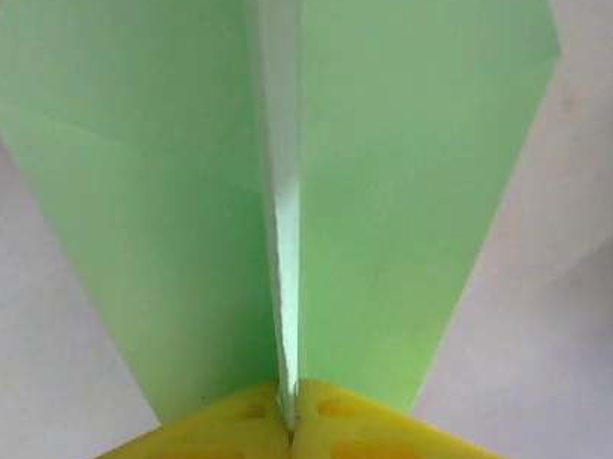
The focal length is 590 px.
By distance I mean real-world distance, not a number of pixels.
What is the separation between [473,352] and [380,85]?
8.2 centimetres

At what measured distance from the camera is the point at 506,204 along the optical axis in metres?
0.156

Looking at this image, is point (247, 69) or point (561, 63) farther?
point (561, 63)

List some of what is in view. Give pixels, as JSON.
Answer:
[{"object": "paper plane", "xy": [283, 133]}]

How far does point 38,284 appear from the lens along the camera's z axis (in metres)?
0.126

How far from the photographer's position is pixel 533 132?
6.10 inches

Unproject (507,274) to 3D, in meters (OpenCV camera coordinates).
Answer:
(0.053, 0.012, 0.159)

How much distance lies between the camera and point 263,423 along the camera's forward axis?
7.7cm

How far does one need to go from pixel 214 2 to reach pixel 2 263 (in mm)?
72

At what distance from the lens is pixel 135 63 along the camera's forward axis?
0.325 feet

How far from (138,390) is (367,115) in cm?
8.1

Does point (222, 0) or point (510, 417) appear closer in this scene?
point (222, 0)

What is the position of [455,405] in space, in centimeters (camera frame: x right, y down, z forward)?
(3.9, 4.6, 16.0)

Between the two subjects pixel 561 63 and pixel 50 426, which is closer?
pixel 50 426

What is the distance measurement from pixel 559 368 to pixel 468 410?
0.030 meters

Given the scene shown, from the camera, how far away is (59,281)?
0.417 feet

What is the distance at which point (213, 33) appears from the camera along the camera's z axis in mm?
100

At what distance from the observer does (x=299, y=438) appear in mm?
72
